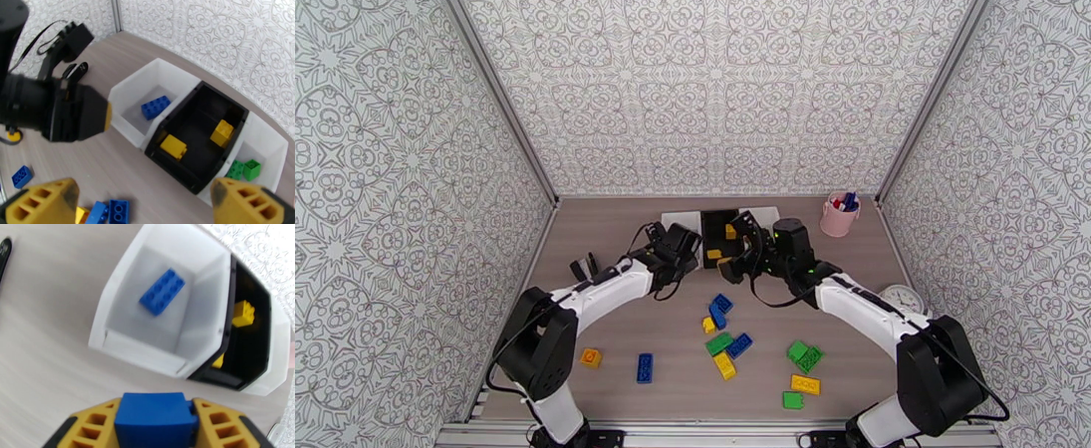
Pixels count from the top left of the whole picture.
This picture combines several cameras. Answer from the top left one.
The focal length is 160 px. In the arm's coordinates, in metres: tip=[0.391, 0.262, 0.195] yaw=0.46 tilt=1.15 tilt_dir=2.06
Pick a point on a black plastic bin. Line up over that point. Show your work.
Black plastic bin: at (221, 96)
Where the gripper would land: (153, 205)
Error right in the picture ≈ 0.141 m
Error up in the picture ≈ 0.178 m
Picture right, in the arm's axes = (cos(yaw), sin(yaw)) = (cos(0.46), sin(0.46)) = (0.896, 0.444)
Picture up, in the arm's axes = (-sin(yaw), cos(yaw)) = (-0.444, 0.896)
Move = error right × picture right + error up × picture up = 0.141 × (0.896, 0.444) + 0.178 × (-0.444, 0.896) = (0.047, 0.222) m
Target = tip + move = (0.391, 0.262) + (0.047, 0.222) = (0.438, 0.484) m
Distance to move = √(0.047² + 0.222²) = 0.227 m
Lined up before the move (within 0.02 m)? 0.227 ≥ 0.02, so no
